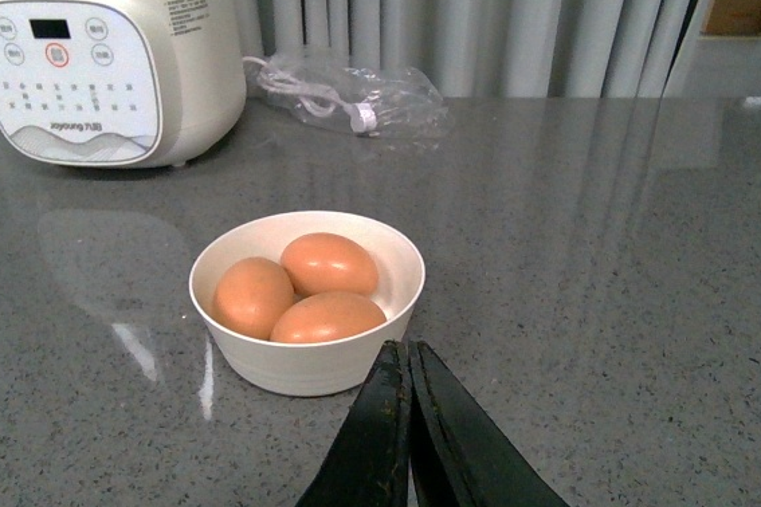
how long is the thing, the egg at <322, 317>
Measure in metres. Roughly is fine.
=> 0.05
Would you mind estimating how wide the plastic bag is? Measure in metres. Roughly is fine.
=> 0.07
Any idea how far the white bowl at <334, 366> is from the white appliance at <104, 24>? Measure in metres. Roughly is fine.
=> 0.32
